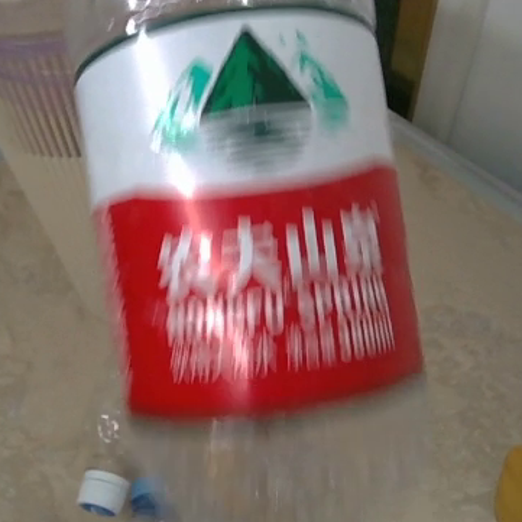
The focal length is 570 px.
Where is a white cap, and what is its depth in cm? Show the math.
Pixel: (103, 489)
Opposite edges: (82, 486), (124, 500)
Size in the image = √((124 - 82)² + (500 - 486)²) = 44 px
Real size ≈ 2.9 cm
Distance = focal length × real size / size in the image = 570 × 2.9 / 44 = 37.6 cm
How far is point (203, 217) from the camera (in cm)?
8.8
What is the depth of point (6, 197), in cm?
63.8
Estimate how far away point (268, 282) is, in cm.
8.6
